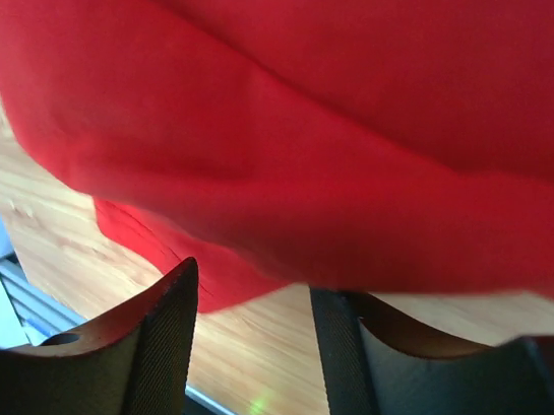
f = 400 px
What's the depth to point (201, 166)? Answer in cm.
About 13.1 cm.

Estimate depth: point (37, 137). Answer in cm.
About 17.1 cm.

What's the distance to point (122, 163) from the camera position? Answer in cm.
About 14.2 cm.

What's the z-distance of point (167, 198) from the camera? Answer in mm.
About 133 mm.

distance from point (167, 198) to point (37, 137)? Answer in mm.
About 85 mm.

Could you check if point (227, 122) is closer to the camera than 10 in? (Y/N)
Y.

